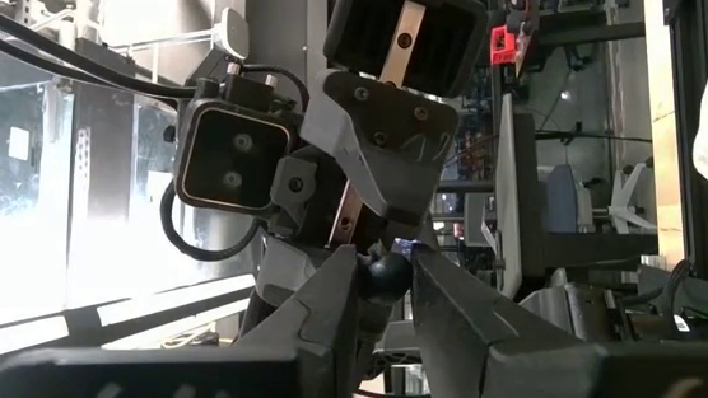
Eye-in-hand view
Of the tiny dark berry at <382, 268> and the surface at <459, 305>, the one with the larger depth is the tiny dark berry at <382, 268>.
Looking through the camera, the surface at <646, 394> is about 37 millimetres away.
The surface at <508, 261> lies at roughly 992 millimetres from the camera.
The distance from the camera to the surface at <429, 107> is 160 millimetres.
